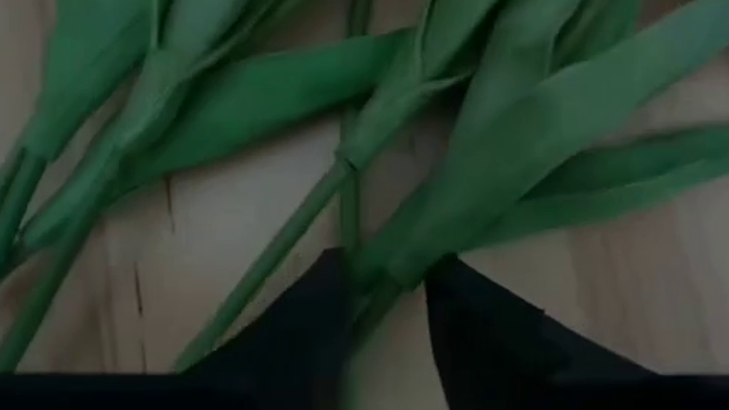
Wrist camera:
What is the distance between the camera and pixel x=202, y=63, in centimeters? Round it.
About 10 centimeters from the camera.
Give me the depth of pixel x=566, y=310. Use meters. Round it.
Roughly 0.11 meters from the viewpoint.
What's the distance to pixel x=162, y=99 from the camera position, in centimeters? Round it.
It's about 9 centimeters away.
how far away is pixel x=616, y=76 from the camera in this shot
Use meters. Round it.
The depth is 0.10 meters.
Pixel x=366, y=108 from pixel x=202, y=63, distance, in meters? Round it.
Somewhere around 0.03 meters.
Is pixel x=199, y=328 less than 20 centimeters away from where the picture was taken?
yes
